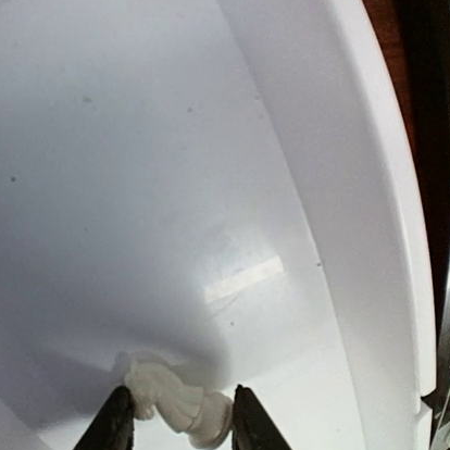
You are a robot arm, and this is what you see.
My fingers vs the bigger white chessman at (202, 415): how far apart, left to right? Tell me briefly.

My estimate is 0.5 centimetres to the right.

